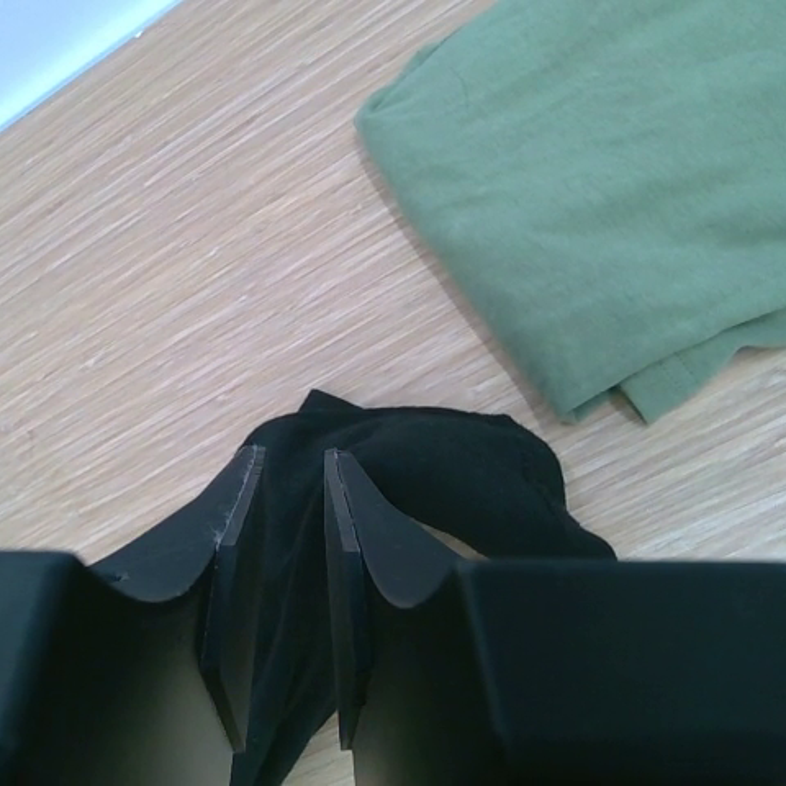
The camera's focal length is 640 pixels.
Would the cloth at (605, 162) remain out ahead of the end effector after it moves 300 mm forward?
no
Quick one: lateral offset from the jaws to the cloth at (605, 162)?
12.3 cm right
